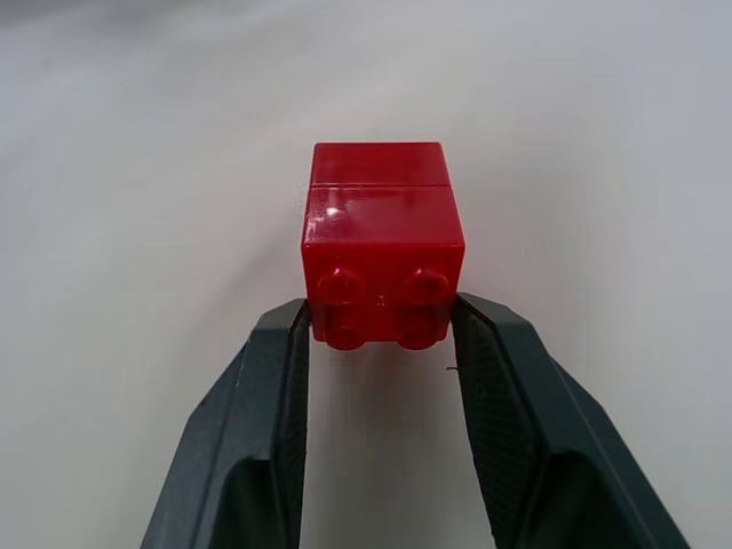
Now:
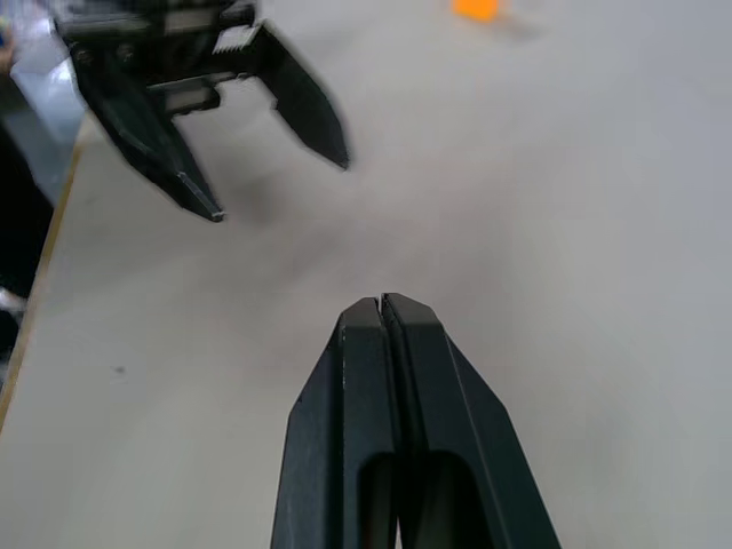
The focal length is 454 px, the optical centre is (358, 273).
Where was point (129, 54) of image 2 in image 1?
out of view
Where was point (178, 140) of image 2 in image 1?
out of view
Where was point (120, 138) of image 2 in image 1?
out of view
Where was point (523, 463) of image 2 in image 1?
on the gripper
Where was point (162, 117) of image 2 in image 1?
out of view
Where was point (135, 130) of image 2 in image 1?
out of view
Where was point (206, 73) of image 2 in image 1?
out of view
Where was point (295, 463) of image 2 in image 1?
on the gripper
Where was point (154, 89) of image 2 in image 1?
out of view
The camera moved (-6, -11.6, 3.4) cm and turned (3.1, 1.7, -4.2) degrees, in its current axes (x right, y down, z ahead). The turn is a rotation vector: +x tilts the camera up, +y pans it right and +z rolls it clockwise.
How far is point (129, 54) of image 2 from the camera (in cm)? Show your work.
Match in image 1: out of view, so can't triangulate
Depth ~ 16.2 cm
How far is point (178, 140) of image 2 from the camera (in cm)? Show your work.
Match in image 1: out of view, so can't triangulate
Depth ~ 15.3 cm
